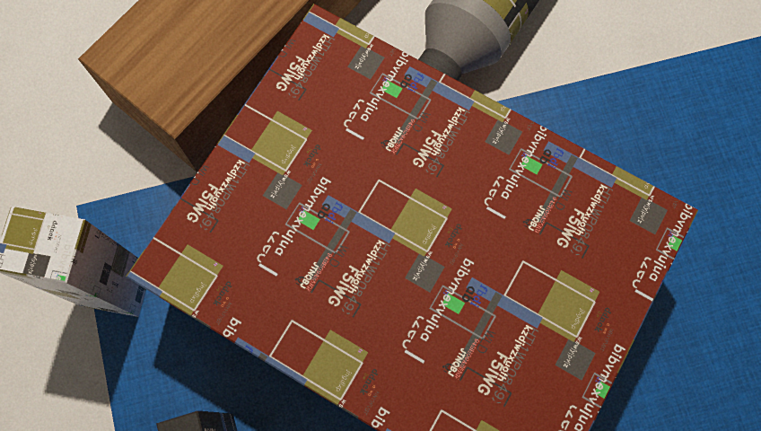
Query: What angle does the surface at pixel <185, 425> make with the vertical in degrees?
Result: 90°
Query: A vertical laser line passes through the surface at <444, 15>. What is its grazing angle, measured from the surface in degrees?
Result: 46°
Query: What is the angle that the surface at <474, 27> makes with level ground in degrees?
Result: 38°
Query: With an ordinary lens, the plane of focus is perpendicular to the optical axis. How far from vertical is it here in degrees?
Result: 75°
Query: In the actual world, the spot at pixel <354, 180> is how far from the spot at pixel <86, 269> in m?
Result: 0.148 m
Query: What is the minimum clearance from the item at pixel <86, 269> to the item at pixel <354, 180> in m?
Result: 0.017 m
